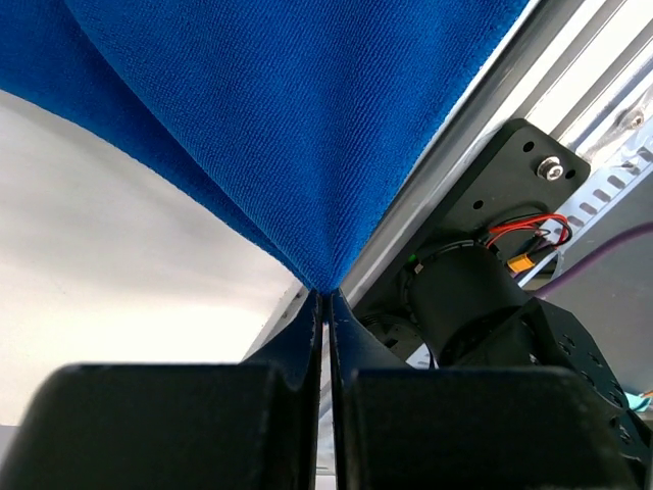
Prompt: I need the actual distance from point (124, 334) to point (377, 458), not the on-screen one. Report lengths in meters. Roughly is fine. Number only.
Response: 0.26

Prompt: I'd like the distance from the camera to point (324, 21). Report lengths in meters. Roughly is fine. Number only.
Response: 0.15

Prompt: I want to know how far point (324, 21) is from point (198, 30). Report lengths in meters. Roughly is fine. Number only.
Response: 0.05

